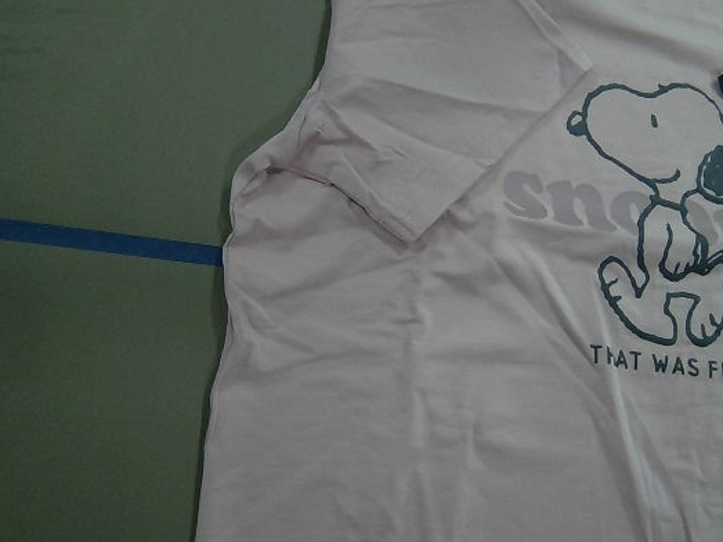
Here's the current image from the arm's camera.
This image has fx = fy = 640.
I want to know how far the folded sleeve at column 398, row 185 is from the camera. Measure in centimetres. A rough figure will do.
I'd say 35 centimetres.
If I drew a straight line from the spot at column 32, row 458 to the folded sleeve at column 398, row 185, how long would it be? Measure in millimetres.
About 216 millimetres.
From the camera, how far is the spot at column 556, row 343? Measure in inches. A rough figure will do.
It's about 14 inches away.
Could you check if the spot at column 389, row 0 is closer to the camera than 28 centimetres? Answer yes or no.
no
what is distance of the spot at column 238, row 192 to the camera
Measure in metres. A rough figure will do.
The depth is 0.33 metres.
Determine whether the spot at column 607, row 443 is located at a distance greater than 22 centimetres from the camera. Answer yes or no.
yes
